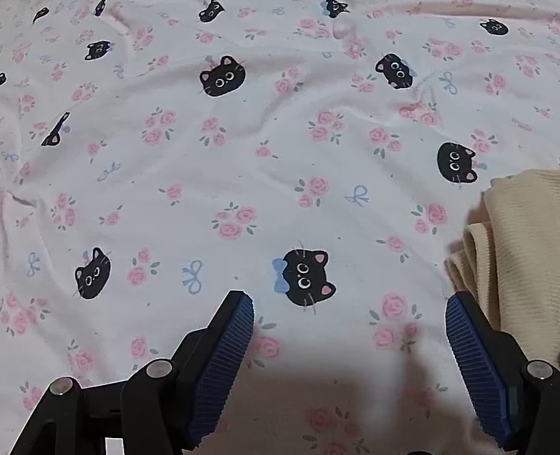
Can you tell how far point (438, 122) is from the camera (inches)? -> 8.9 in.
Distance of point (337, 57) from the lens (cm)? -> It's 24.8 cm away.
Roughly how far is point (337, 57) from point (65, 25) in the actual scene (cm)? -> My estimate is 33.3 cm.
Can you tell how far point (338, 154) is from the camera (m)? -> It's roughly 0.220 m from the lens.
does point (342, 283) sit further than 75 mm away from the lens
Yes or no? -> yes
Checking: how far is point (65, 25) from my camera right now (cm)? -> Close to 32.2 cm.
